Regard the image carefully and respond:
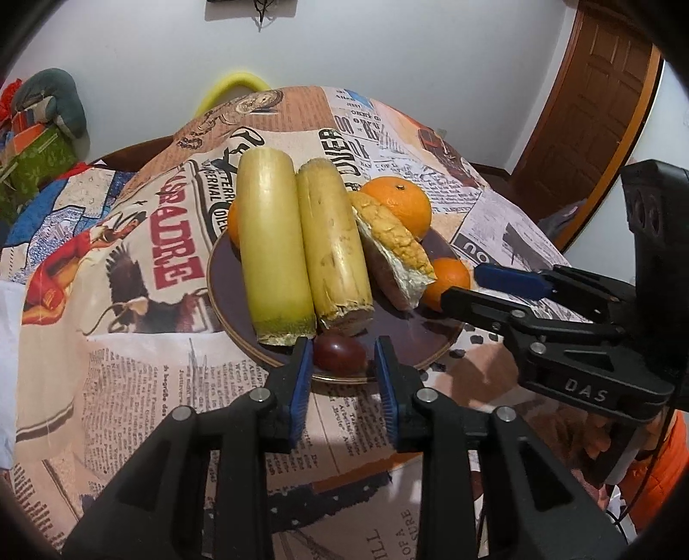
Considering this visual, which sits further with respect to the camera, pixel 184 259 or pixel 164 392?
pixel 184 259

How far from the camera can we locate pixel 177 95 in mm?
850

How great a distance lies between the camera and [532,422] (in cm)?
13.6

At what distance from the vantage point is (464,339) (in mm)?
176

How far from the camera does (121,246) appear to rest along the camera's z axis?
160 mm

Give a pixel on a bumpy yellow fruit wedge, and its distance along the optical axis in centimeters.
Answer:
(396, 241), 15.3 centimeters

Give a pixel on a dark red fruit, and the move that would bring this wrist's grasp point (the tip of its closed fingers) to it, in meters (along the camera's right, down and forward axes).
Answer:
(340, 353), offset (-0.002, 0.001, -0.009)

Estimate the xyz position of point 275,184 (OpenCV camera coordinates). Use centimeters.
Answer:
(-3.9, -5.2, 13.8)

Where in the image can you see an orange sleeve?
[659, 465]

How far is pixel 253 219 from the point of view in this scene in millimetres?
133

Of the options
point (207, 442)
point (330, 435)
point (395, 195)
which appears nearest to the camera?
point (207, 442)

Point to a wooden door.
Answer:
(594,99)

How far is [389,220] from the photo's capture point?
6.34 inches

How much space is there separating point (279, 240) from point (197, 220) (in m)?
0.13

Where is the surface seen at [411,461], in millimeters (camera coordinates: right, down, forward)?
(37, 104, 121)

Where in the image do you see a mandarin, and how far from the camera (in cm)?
(450, 280), 15.7 cm

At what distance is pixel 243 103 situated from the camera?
41.5cm

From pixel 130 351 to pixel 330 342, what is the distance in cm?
12.6

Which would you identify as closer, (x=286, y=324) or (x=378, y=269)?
(x=286, y=324)

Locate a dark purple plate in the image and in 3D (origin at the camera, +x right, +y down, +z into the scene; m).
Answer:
[414, 340], at (0.043, 0.039, 0.158)

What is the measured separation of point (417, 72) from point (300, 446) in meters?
1.66

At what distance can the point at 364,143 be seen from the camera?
408 millimetres

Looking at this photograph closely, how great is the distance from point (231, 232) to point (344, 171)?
199 millimetres
